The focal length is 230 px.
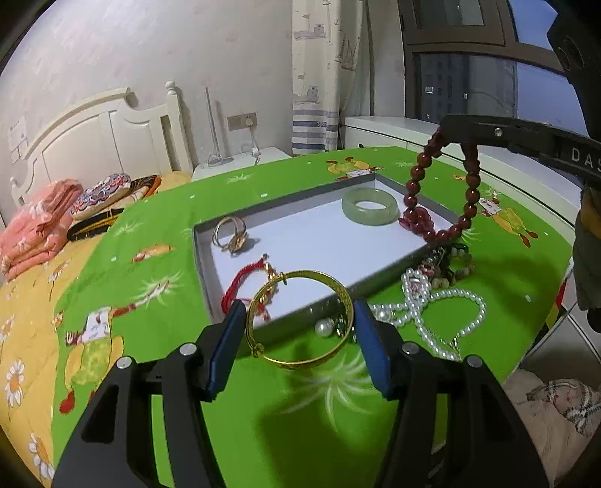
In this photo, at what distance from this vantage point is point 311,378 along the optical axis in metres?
0.144

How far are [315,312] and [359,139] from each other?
0.871 metres

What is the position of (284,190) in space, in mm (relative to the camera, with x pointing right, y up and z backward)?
(-27, 101, -400)

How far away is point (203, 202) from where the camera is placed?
1.289ft

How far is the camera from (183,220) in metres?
0.347

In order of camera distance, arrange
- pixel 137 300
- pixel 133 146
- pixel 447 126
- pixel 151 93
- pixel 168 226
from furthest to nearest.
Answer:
pixel 133 146, pixel 151 93, pixel 168 226, pixel 137 300, pixel 447 126

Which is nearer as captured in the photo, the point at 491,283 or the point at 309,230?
the point at 491,283

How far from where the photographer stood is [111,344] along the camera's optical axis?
0.161m

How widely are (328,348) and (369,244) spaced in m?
0.133

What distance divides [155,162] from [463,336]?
1498mm

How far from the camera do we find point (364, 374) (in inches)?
5.60

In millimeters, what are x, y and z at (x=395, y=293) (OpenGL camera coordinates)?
(87, -42, -195)

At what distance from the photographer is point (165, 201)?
42.8 cm

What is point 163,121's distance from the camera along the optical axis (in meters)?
1.006

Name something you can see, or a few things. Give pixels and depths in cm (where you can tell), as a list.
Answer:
- windowsill [488,158]: 36.4 cm
- pearl necklace [432,312]
- jade bangle [370,205]
- dark red bead bracelet [440,195]
- red cord bracelet [248,280]
- grey-rimmed white tray [286,203]: 30.6 cm

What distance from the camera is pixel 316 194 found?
12.63 inches

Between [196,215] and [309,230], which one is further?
[196,215]

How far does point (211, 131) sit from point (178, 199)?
996 mm
